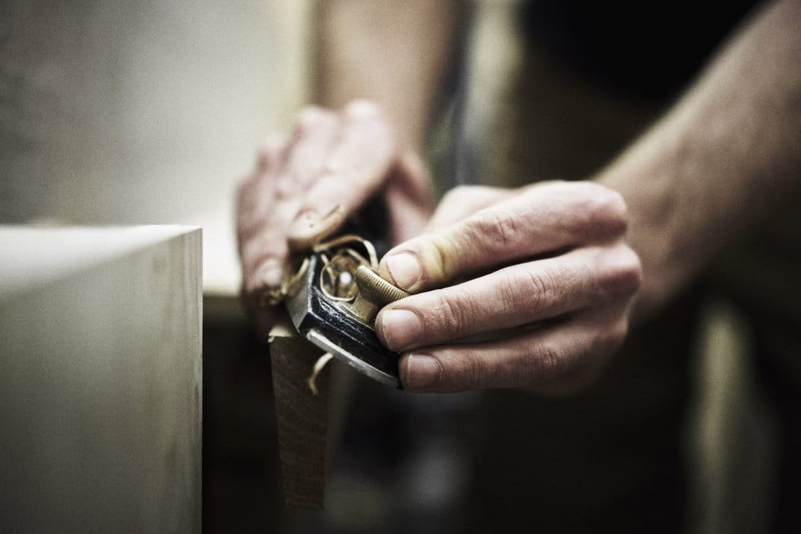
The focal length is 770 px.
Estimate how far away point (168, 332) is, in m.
0.259
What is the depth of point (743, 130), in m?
0.404
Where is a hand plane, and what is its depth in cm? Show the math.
Location: (343, 305)
Opposite edges: (320, 244), (380, 381)
Apparent span = sqrt((380 - 320)^2 + (381 - 244)^2) = 150 px
Physical span: about 5.3 cm
Distance = focal length * physical span / apparent span = 770 * 5.3 / 150 = 27.2 cm
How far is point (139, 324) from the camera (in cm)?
24.5
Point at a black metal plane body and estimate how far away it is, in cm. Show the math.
Location: (339, 328)
Opposite edges: (297, 287), (400, 386)
Apparent span = sqrt((400 - 297)^2 + (386 - 287)^2) = 143 px
Physical span: about 5.0 cm
Distance = focal length * physical span / apparent span = 770 * 5.0 / 143 = 26.9 cm
